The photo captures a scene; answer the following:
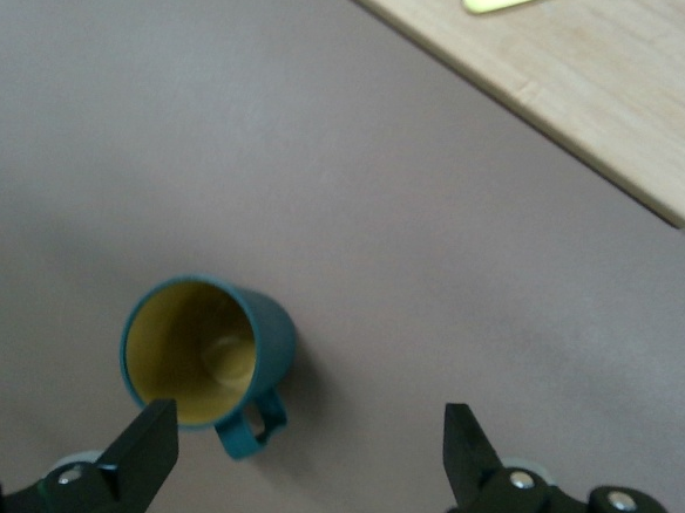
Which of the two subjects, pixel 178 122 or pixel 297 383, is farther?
pixel 178 122

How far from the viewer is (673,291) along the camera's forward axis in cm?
30.6

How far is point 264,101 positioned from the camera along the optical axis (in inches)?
14.34

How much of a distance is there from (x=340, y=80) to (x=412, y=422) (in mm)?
264

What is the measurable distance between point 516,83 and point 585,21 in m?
0.067

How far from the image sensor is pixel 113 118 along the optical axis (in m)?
0.380

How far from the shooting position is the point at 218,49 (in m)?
0.376

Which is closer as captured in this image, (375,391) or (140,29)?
(375,391)

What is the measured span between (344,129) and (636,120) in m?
0.207

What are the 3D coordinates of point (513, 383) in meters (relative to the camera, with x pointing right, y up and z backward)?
(0.117, -0.087, -0.312)

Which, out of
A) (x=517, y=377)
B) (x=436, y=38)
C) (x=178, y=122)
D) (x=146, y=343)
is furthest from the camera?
(x=178, y=122)

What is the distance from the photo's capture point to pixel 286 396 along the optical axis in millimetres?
331

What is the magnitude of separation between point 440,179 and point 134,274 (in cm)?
24.9

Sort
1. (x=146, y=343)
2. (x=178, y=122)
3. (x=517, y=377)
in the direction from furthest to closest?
(x=178, y=122), (x=517, y=377), (x=146, y=343)

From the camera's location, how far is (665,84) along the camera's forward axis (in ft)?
1.033

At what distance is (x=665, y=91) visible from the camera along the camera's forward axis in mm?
314

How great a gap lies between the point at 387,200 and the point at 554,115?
5.21 inches

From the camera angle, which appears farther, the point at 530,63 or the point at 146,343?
the point at 530,63

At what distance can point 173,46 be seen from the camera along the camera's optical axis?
382mm

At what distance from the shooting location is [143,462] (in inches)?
4.92

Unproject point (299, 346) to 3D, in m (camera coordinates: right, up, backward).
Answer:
(-0.032, -0.066, -0.334)

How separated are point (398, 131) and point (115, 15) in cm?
27.2

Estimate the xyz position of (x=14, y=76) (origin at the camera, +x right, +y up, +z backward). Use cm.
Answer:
(-29.1, 16.0, -39.8)
